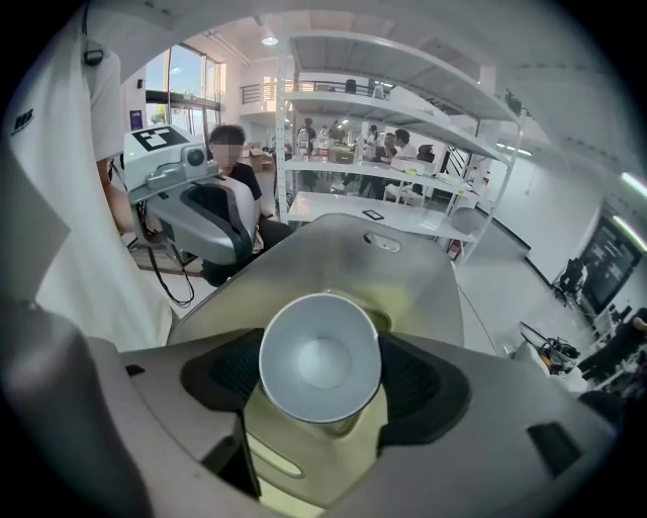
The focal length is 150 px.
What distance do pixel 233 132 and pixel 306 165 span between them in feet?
1.784

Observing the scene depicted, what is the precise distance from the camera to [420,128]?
1.000 metres

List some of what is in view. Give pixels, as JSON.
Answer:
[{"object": "olive-grey basket", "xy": [396, 264]}, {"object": "silver metal cup", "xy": [319, 357]}]

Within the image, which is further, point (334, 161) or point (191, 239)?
point (334, 161)

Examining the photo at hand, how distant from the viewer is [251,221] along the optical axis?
115 millimetres

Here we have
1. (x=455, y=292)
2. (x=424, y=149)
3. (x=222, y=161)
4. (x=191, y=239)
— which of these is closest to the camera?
(x=191, y=239)

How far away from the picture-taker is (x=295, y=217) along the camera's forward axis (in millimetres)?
1141

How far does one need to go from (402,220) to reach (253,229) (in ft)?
4.851

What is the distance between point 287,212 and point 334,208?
417 millimetres

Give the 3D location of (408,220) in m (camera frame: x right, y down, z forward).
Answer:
(0.846, -0.347, 1.332)

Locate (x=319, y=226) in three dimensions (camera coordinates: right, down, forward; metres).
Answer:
(-0.003, -0.060, 0.303)

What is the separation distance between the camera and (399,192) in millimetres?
1651

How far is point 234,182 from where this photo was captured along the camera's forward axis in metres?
0.148

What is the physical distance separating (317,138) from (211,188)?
0.998 meters

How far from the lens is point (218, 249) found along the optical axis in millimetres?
92

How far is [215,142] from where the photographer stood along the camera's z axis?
0.724m

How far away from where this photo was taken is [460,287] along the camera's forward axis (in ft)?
5.444

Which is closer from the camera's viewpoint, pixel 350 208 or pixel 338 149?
pixel 338 149
